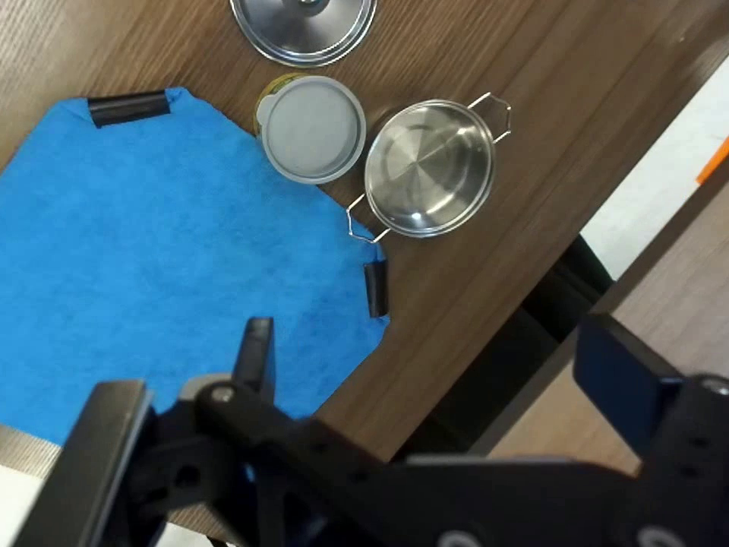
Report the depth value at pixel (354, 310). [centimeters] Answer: 46.1 cm
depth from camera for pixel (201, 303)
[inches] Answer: 16.7 in
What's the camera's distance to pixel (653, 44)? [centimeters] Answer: 43.2 cm
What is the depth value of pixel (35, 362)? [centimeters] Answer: 40.5 cm
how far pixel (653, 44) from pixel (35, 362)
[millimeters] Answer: 522 mm
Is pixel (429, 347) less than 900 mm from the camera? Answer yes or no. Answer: Yes
